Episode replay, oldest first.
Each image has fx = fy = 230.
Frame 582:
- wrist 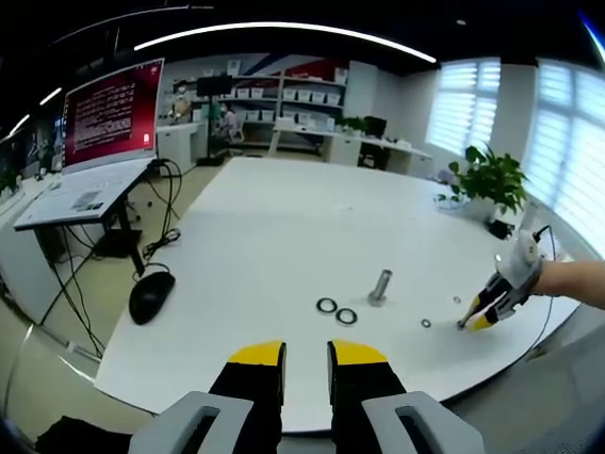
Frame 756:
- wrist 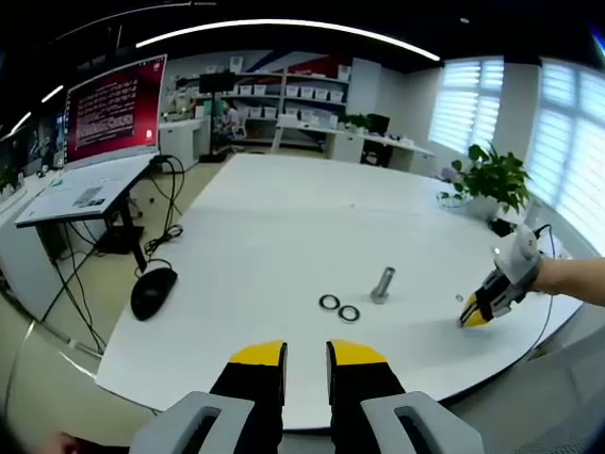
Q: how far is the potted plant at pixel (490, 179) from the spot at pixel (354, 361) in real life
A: Approximately 1.01 meters.
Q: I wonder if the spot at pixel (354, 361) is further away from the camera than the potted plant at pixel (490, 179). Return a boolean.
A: False
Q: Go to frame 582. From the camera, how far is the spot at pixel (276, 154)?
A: It's about 4.39 meters away.
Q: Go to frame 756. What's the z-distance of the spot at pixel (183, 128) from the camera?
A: It's roughly 2.86 meters from the lens.
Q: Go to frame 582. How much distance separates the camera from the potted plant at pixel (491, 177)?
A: Approximately 0.68 meters.
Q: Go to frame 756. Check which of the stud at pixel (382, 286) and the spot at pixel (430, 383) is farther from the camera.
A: The stud at pixel (382, 286) is deeper.
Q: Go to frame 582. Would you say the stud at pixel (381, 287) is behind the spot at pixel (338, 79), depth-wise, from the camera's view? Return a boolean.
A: False
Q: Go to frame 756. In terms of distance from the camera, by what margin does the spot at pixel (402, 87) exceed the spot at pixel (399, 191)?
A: About 3.35 meters further away.
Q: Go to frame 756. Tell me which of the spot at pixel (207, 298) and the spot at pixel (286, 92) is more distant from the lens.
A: The spot at pixel (286, 92) sits farther back.
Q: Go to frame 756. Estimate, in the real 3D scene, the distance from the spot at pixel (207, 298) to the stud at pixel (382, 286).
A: They're about 0.30 meters apart.
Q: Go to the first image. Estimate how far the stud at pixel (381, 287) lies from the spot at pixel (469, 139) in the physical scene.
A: My estimate is 3.39 meters.
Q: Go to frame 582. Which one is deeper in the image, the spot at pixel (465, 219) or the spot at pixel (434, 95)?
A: It would be the spot at pixel (434, 95).
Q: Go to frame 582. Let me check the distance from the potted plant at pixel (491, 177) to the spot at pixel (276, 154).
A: That's roughly 4.13 meters.
